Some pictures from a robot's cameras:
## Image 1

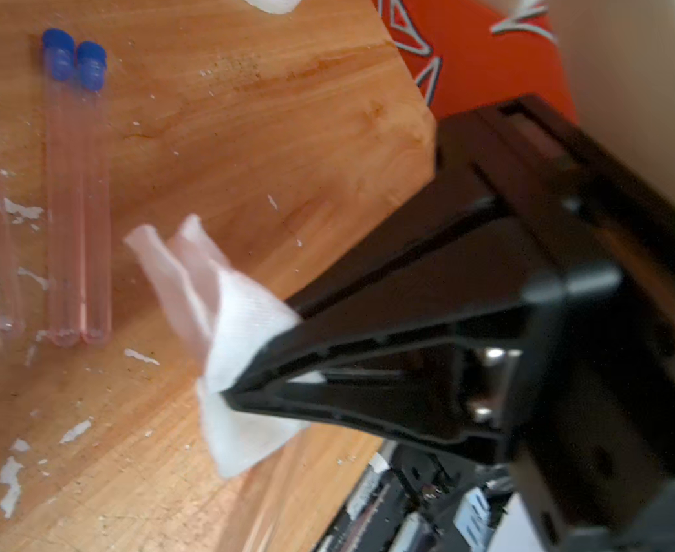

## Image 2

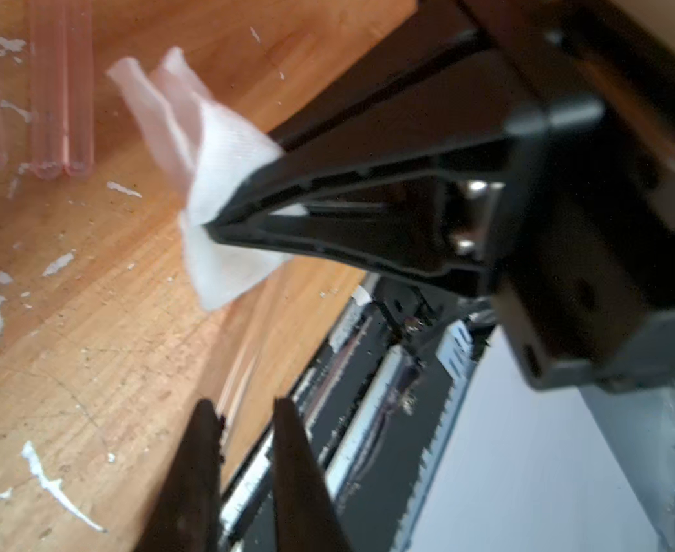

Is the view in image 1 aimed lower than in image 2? no
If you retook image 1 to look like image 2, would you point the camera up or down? down
